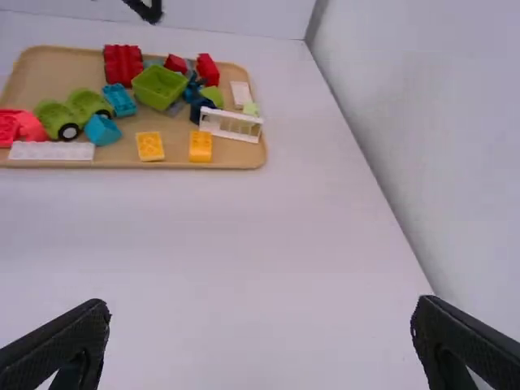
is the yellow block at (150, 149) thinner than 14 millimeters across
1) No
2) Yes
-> 1
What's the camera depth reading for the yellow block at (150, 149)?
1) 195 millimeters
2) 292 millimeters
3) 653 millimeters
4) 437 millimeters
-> 4
